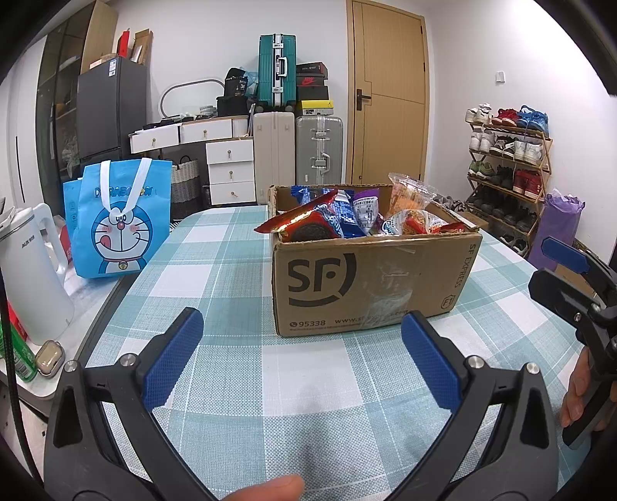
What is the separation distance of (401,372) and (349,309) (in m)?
0.09

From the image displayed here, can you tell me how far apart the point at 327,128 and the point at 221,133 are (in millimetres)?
864

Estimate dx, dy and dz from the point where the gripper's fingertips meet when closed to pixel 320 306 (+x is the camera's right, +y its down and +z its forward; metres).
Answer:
(0.019, 0.030, 0.100)

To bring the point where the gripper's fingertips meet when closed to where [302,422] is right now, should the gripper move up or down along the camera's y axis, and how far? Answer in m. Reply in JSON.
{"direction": "down", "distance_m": 0.123}

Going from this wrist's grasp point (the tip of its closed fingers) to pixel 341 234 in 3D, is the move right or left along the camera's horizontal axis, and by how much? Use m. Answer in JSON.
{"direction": "right", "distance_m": 0.035}

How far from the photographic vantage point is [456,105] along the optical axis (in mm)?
2070

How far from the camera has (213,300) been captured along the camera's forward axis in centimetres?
31.3

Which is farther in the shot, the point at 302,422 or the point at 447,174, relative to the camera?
the point at 447,174

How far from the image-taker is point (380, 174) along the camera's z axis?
2861 mm

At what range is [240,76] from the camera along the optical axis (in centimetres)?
158.0

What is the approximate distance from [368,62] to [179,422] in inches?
127.85

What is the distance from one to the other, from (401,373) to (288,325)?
0.433 feet

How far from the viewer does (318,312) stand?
23.4 centimetres

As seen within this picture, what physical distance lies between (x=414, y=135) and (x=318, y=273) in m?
3.25

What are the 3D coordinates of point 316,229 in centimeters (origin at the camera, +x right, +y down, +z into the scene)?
(1.3, -1.1, 20.3)

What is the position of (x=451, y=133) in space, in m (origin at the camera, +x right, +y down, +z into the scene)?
(1.866, -1.349, 2.300)

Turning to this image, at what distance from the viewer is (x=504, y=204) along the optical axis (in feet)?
4.83

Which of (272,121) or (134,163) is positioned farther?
(272,121)

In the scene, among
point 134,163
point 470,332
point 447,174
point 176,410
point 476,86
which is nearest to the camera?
point 176,410

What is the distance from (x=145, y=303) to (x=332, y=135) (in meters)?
1.88

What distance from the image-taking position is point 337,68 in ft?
7.19

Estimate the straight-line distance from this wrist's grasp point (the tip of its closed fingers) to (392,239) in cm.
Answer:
11.6

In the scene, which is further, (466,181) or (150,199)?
(466,181)

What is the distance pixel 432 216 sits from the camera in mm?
260

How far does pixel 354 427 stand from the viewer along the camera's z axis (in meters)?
0.15

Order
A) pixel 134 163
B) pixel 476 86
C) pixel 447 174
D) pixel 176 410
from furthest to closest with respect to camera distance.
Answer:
pixel 447 174 > pixel 476 86 > pixel 134 163 > pixel 176 410

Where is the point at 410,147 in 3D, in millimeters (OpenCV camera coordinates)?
(1461, -1267, 2767)
